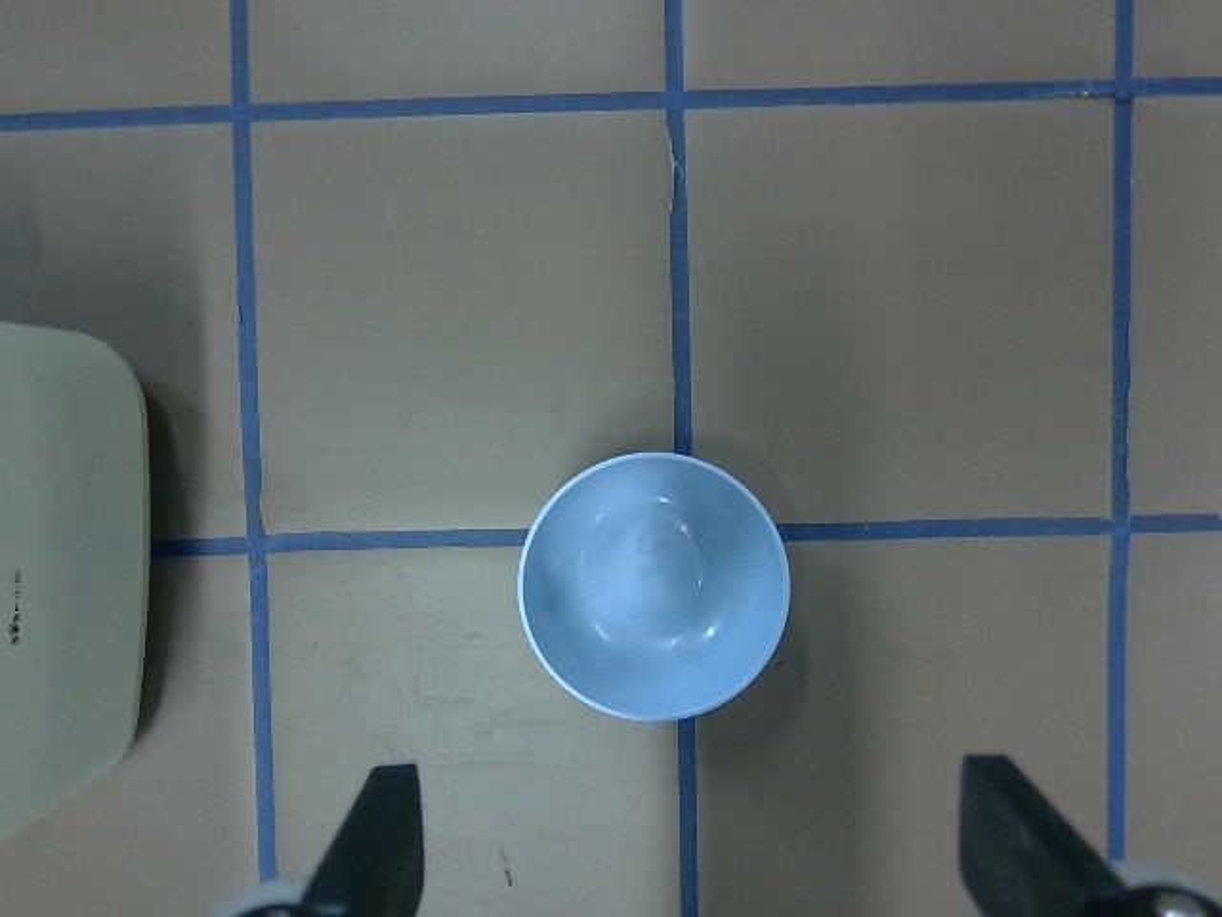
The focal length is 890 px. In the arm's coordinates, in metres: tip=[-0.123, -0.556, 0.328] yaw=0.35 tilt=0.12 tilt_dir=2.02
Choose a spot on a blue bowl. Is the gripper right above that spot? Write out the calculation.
Blue bowl: pixel (655, 568)
Going straight down, the gripper lands at: (651, 568)
Offset right in the picture ≈ 0.002 m
Offset up in the picture ≈ 0.000 m
Picture right, in the arm's axes = (cos(yaw), sin(yaw)) = (cos(0.35), sin(0.35)) = (0.939, 0.343)
Picture up, in the arm's axes = (-sin(yaw), cos(yaw)) = (-0.343, 0.939)
Move = offset right × picture right + offset up × picture up = 0.002 × (0.939, 0.343) + 0.000 × (-0.343, 0.939) = (0.002, 0.001) m
Goal = tip + move = (-0.123, -0.556) + (0.002, 0.001) = (-0.121, -0.555) m
Length of the move = √(0.002² + 0.001²) = 0.002 m
Lined up (within 0.02 m)? 0.002 < 0.02, so yes
